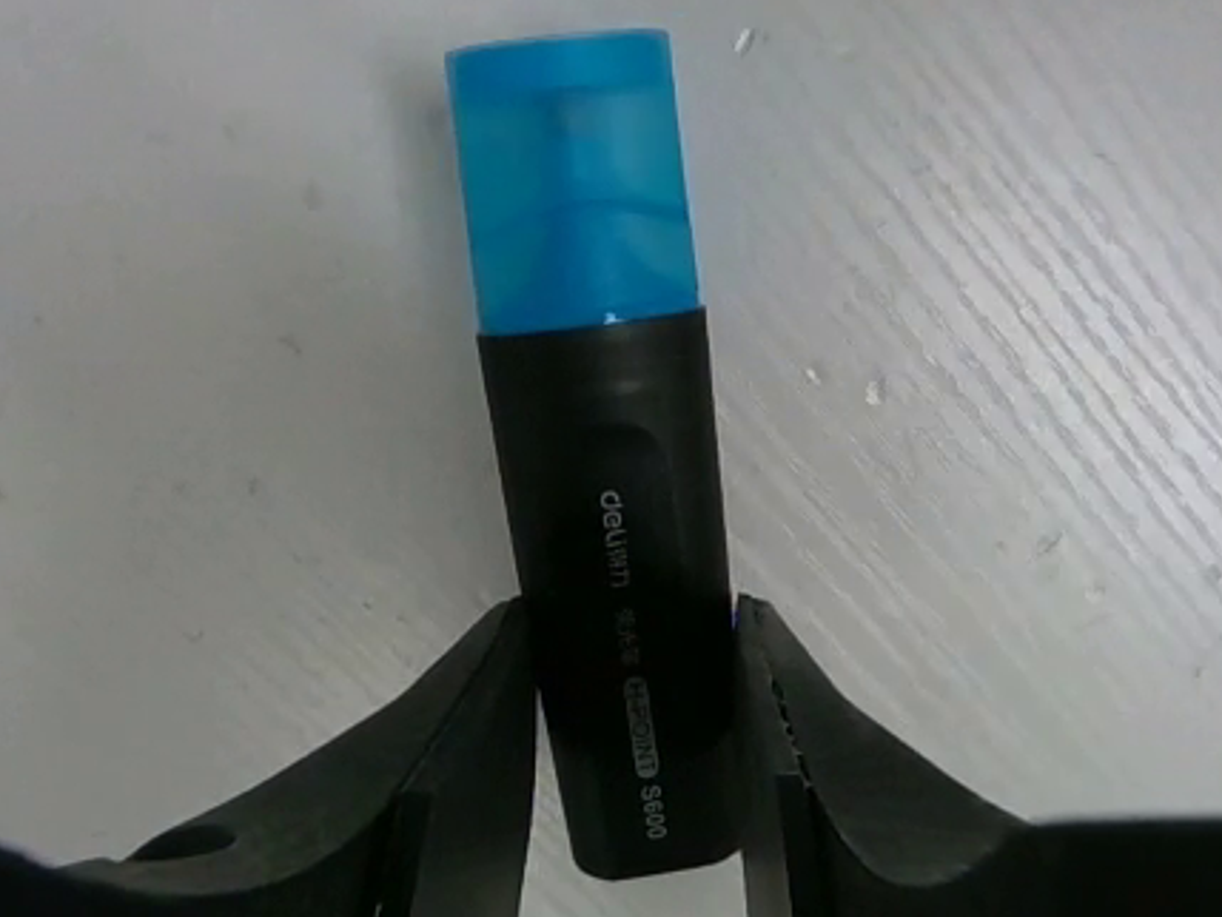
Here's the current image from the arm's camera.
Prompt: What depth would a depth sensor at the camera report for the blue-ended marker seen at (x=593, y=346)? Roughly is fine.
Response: approximately 0.13 meters

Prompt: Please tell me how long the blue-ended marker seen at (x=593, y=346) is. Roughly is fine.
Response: approximately 0.10 meters

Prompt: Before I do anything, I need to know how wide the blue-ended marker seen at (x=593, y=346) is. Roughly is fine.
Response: approximately 0.03 meters

